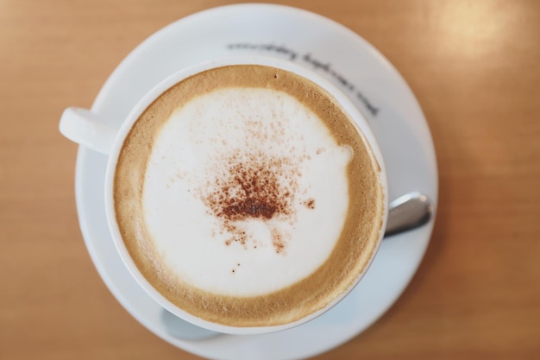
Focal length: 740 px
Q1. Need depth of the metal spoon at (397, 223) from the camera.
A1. 28.8 centimeters

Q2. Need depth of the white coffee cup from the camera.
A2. 26.2 centimeters

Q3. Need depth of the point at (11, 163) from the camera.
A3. 31.2 centimeters

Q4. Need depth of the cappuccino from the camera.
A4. 26.4 centimeters

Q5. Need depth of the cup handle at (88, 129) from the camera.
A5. 26.2 centimeters

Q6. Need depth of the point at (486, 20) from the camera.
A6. 31.1 centimeters

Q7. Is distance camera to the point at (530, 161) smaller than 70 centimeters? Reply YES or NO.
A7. YES

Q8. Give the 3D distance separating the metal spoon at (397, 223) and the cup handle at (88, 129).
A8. 12.2 centimeters

